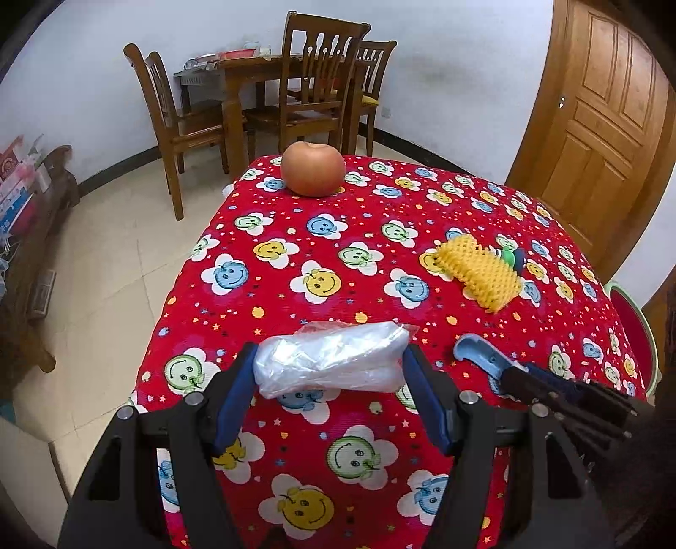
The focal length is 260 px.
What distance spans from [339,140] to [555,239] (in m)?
1.199

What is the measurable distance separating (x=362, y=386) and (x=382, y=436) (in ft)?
0.146

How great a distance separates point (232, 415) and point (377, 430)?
0.090 m

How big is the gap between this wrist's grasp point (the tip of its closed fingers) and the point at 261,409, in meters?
0.058

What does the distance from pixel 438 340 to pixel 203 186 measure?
63.15 inches

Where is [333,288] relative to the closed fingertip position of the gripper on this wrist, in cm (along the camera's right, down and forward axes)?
(-0.1, -2.8, 6.8)

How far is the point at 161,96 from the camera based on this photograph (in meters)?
1.133

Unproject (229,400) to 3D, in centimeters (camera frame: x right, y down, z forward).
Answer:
(-3.5, 4.0, 7.5)

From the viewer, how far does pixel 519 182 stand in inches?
50.98

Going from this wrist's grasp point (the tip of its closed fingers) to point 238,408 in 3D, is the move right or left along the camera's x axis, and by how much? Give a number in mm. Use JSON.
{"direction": "left", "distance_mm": 35}

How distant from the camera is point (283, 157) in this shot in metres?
0.264

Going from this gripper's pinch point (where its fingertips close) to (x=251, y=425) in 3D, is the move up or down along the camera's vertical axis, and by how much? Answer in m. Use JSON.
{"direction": "down", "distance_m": 0.047}

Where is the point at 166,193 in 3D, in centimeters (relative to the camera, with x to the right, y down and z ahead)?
(-105.5, -53.8, 131.6)

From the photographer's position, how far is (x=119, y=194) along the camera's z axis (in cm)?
133.1

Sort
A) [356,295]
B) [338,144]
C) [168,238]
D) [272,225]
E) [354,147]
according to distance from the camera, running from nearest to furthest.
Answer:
[356,295] < [272,225] < [168,238] < [338,144] < [354,147]

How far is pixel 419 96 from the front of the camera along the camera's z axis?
1.509 metres

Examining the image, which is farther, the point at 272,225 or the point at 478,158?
the point at 478,158

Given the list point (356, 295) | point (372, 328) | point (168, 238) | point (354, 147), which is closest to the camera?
point (372, 328)

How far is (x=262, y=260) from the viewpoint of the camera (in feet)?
0.684

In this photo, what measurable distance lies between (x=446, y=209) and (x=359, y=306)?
0.197 meters

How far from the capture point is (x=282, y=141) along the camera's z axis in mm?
1010

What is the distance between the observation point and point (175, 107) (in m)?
1.442

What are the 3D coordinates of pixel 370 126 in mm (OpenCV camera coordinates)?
(244, -1064, 1574)

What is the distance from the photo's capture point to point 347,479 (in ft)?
0.355

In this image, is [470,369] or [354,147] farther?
[354,147]

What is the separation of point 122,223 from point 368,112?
1.683 meters

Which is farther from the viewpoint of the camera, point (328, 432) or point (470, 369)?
point (470, 369)
